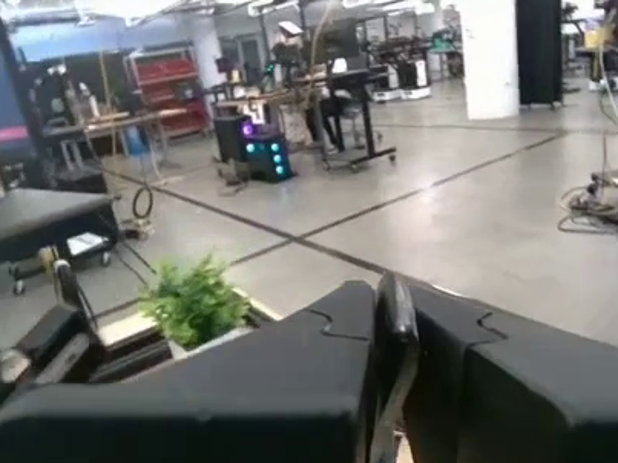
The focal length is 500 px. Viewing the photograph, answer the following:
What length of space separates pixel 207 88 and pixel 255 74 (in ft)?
1.669

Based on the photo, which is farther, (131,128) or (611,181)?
(131,128)

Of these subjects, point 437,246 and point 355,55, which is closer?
point 437,246

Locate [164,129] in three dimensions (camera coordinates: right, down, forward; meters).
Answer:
(-1.447, -1.031, 5.083)

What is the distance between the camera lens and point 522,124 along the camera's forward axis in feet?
17.119

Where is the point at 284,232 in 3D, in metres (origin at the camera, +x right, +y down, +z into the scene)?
(-0.164, 0.004, 3.453)

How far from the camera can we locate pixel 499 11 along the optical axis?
16.449ft

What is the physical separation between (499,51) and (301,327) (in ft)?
19.018

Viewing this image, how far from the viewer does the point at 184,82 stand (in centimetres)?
503.7

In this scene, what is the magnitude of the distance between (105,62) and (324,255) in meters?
3.229

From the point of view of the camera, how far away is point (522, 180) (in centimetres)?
368.0

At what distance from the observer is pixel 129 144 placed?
5009 millimetres

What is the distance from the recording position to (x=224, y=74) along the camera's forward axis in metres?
5.162

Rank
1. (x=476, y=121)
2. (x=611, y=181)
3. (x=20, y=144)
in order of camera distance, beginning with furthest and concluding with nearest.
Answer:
(x=476, y=121) > (x=611, y=181) > (x=20, y=144)

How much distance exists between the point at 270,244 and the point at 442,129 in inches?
123.51

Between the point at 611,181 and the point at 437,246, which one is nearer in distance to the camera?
the point at 437,246

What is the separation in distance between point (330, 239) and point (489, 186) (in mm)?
1374

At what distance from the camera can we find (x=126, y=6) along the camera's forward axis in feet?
15.973

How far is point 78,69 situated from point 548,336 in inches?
210.87

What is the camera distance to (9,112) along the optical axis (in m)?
0.772

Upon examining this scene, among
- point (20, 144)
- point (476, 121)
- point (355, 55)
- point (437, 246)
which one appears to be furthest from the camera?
point (476, 121)

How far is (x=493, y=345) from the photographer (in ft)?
0.210

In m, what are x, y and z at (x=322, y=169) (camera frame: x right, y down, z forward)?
(0.141, -0.609, 4.878)
